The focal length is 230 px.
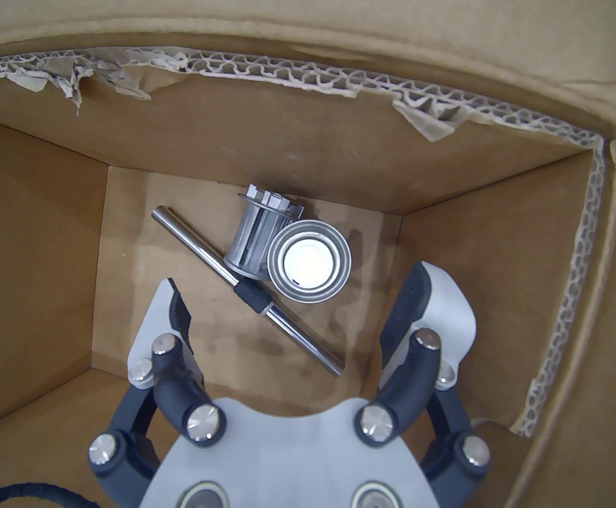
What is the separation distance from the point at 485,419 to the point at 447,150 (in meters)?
0.100

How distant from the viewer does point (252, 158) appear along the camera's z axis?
132 mm

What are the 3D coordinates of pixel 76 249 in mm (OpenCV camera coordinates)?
(-204, -8, 208)

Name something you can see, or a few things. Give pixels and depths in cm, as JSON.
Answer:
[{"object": "rod", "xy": [309, 344], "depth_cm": 20.8}, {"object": "can", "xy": [309, 262], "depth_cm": 11.4}, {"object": "toothed pulley", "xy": [253, 237], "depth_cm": 17.7}, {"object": "box", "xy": [288, 158], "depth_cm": 12.3}]

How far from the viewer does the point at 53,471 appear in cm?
13.5

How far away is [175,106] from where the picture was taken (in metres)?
0.086

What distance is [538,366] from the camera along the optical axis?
0.066 metres

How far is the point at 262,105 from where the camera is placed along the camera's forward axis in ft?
0.251

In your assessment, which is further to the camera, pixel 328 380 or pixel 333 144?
pixel 328 380

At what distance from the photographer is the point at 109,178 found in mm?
223

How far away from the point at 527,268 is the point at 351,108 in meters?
0.081

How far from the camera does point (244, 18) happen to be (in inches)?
2.09

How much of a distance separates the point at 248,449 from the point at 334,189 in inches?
5.90

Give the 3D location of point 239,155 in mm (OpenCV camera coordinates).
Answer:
(-33, -58, 131)

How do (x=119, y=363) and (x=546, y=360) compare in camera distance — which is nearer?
(x=546, y=360)

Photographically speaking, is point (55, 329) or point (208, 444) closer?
point (208, 444)

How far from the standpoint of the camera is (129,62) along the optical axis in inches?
2.60

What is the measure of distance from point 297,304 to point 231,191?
122 millimetres
